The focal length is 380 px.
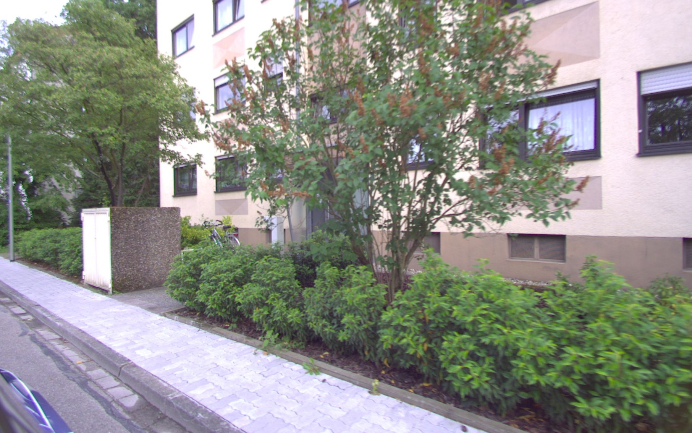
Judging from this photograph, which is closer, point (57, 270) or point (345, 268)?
point (345, 268)

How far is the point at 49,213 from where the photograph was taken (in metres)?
18.0

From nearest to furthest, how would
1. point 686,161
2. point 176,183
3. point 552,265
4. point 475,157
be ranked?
point 475,157 → point 686,161 → point 552,265 → point 176,183

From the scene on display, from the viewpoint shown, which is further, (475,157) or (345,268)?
(345,268)

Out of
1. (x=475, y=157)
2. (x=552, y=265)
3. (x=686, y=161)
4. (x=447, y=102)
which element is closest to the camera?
(x=447, y=102)

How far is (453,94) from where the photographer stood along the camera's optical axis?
8.28 ft

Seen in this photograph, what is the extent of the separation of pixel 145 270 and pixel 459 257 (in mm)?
6074

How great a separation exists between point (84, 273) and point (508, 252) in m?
8.85

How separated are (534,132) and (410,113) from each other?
63.1 inches

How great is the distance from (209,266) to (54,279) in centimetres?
345

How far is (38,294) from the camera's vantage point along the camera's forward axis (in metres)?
7.10

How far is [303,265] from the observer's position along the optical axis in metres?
6.70

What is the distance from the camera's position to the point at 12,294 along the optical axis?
24.0 ft

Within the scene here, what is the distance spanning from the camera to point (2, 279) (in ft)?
29.8

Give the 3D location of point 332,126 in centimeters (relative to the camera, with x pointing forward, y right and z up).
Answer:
(390, -14, 89)

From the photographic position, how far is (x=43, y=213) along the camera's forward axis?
626 inches

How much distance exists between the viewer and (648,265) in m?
5.79

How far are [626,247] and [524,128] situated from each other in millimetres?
3802

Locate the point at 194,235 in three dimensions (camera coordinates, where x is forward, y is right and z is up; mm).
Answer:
(10526, -4208, -511)

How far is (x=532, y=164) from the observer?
4.04 meters

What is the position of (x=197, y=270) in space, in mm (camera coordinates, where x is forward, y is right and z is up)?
(8900, -3500, -1220)

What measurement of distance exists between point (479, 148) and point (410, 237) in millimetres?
1709

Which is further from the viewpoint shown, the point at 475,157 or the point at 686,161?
the point at 686,161
